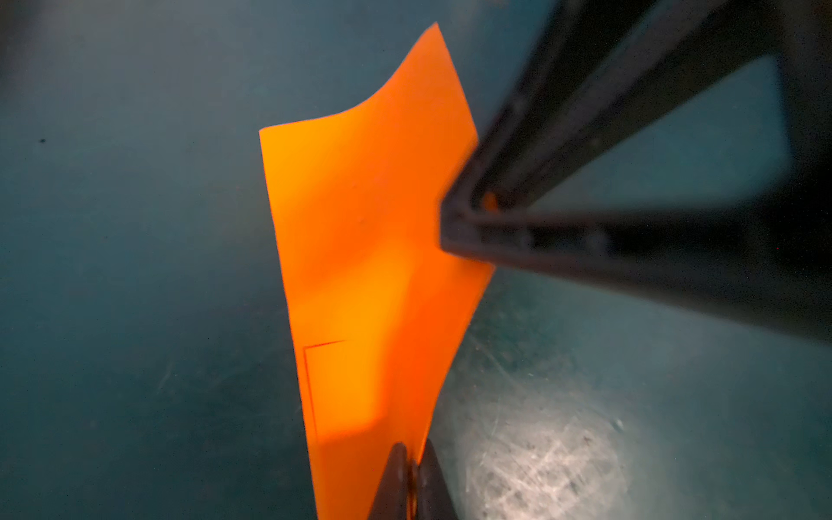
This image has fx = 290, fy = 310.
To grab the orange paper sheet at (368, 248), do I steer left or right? left
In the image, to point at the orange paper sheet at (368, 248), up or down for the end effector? up
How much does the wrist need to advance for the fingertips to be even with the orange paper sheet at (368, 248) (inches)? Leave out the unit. 2.1
